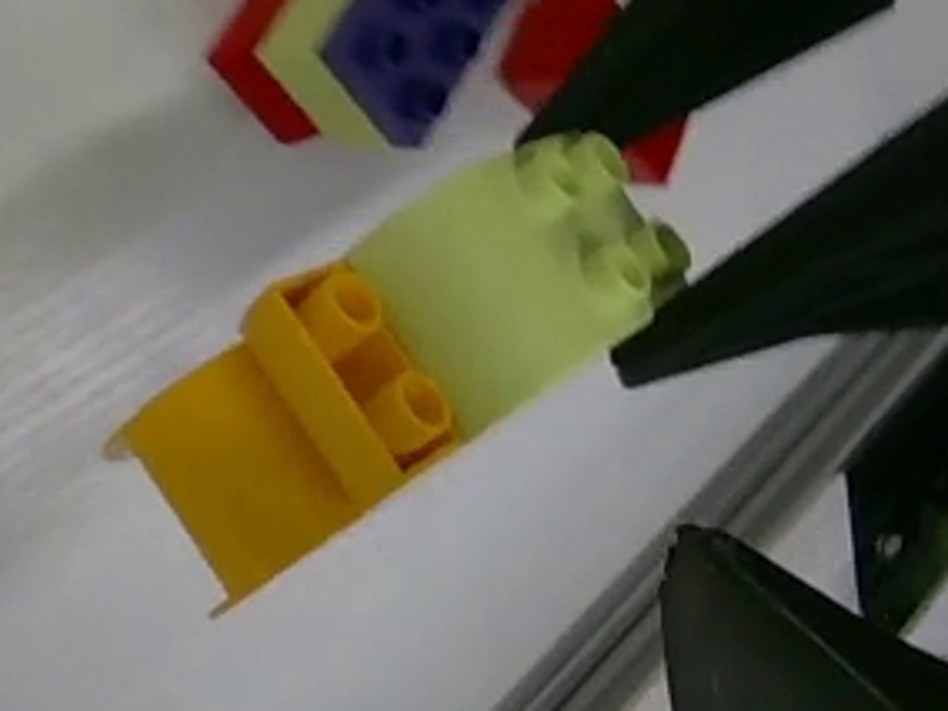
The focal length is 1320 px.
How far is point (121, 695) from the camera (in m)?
0.314
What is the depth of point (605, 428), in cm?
43.3
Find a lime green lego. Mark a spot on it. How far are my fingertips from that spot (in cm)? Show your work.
Where the fingertips would meet: pixel (273, 559), depth ≈ 14.9 cm
Lime green lego: pixel (522, 265), depth ≈ 18.2 cm
Forward = object depth − fingertip depth = 18.2 − 14.9 = 3.3 cm
Right of the fingertips ≈ 3.3 cm
Down from the fingertips ≈ -3.7 cm
Straight-line distance = √(forward² + right² + down²) = √(3.3² + 3.3² + (-3.7)²) = 6.0 cm
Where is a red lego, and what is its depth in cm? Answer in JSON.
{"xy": [569, 15], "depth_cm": 35.7}
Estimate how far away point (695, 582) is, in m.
0.132
